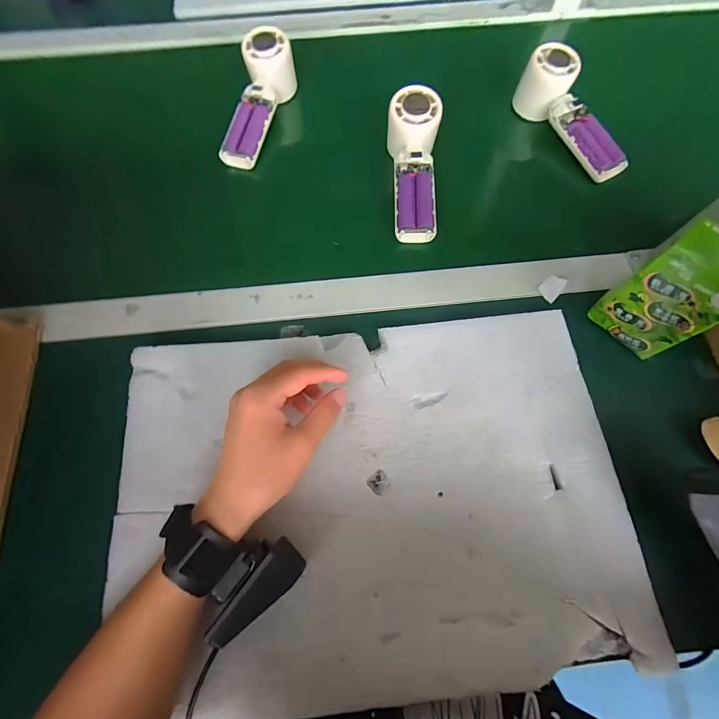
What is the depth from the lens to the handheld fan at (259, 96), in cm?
42.7
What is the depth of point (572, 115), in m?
0.376
